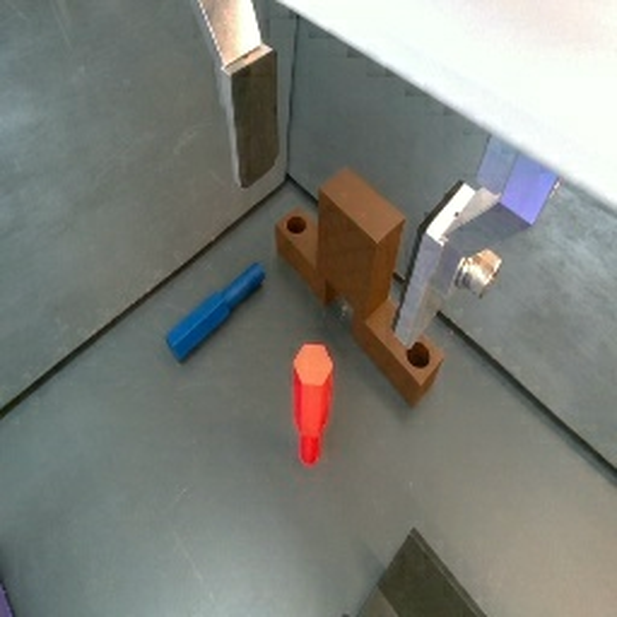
> How far does point (502, 321) lie from the point of view of this shot in centimeters?
32.3 cm
> i need the depth for point (37, 497)
Give it in centimeters.
27.9 cm
> Give the depth of point (275, 524) relative to the camera. Give it in centimeters.
27.2 cm
> Can you see whether point (27, 92) or point (357, 71) is farther from the camera?
Point (357, 71)
> Depth to point (153, 533), please. Give it in centimeters.
26.8 cm
> From this vantage point, how far off is point (396, 596) in centimeters?
24.1 cm
